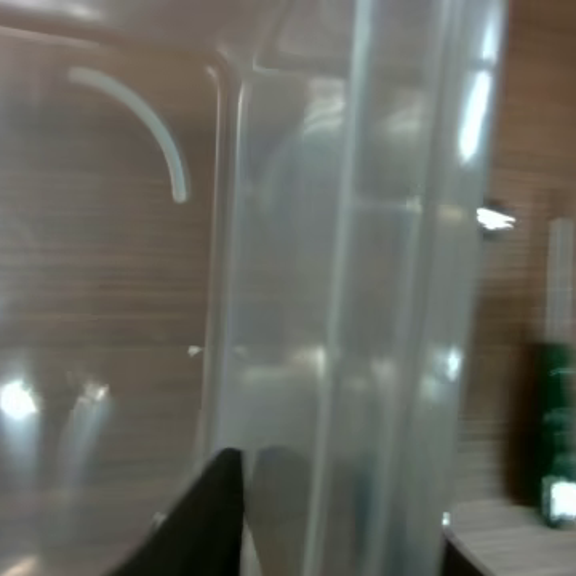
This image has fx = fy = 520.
The jaws are nearer to one of the green-handled screwdriver near (557, 474) and the container near (138, 194), namely the container.
